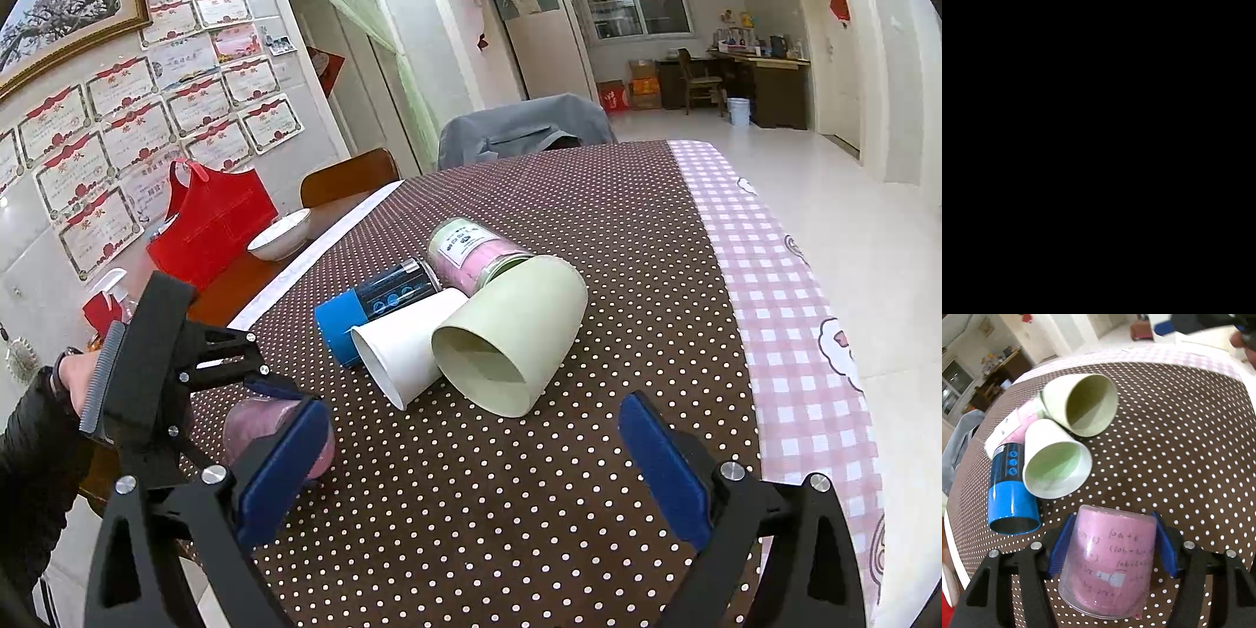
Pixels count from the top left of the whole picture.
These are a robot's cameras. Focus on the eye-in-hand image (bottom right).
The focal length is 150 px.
Input: Give me the depth of the translucent pink cup near 1110,561.
Output: 71 mm
Input: Measured from the camera, is the brown dotted tablecloth near 1185,449 farther than the spot at pixel 1142,435? True or false?
Output: False
Input: So how far away from us is the spot at pixel 1031,510 in this picture?
Output: 140 mm
Input: How much is the distance from the spot at pixel 1142,435 to the brown dotted tablecloth near 1185,449?
Output: 49 mm
Input: Work out how far the spot at pixel 1004,437 is from the camera's viewpoint.
Output: 171 mm
Input: Depth comparison between the spot at pixel 1132,360 and the spot at pixel 1080,349: which is farther?
Output: The spot at pixel 1080,349
Input: The spot at pixel 1094,441 is how far from the camera?
Output: 182 mm
Input: Camera-to-spot at pixel 984,510 range?
Output: 220 mm
